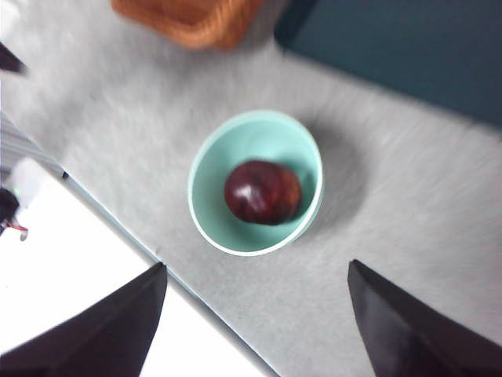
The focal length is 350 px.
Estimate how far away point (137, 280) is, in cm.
10.6
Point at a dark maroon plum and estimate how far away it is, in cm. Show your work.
Pixel: (262, 188)
Endpoints: (224, 186), (300, 198)
Apparent size = √((300 − 224)² + (198 − 186)²) = 77 px
Real size ≈ 6.4 cm
Distance from the camera = focal length × real size ÷ apparent size = 350 × 6.4 ÷ 77 = 29.1 cm
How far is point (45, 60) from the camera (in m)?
0.56
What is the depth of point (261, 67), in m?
0.38
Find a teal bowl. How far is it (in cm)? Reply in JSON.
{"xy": [265, 135], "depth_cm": 32.1}
